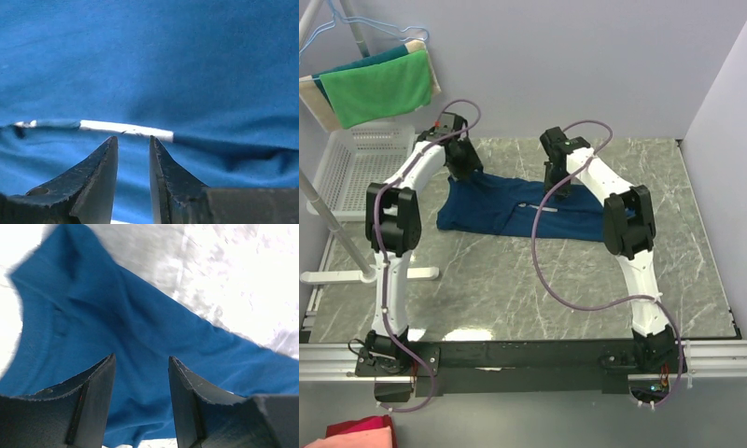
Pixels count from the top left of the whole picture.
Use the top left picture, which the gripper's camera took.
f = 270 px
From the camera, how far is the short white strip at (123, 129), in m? It's roughly 0.18 m from the lens.
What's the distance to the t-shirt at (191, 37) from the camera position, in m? Its depth is about 0.14 m.
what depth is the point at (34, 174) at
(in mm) 207 mm, roughly.
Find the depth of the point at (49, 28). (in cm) Somewhere near 14 cm.
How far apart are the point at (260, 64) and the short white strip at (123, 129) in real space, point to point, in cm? Around 9 cm.
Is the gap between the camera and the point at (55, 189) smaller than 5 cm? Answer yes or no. no
